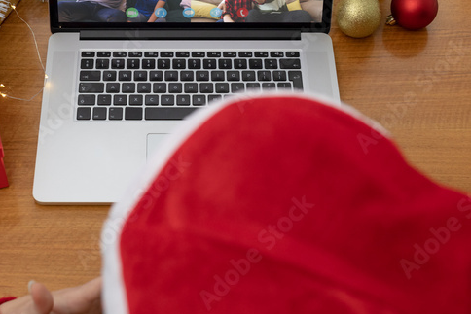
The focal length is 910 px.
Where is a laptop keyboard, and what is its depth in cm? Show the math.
Pixel: (176, 80)
Edge pixels: (79, 89), (301, 68)
Apparent span = sqrt((301 - 79)^2 + (89 - 68)^2) = 223 px
True span: about 27.2 cm
Depth = focal length * true span / apparent span = 910 * 27.2 / 223 = 111.0 cm
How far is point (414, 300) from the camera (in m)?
0.658
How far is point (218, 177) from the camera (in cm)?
66.5
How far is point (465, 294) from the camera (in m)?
0.670
